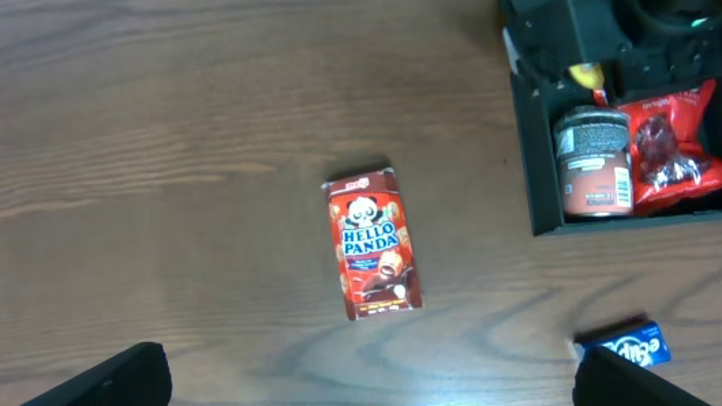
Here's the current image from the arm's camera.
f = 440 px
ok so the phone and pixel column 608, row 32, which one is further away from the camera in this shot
Not in the image.

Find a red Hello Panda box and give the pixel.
column 371, row 243

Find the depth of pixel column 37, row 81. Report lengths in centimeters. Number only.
56.8

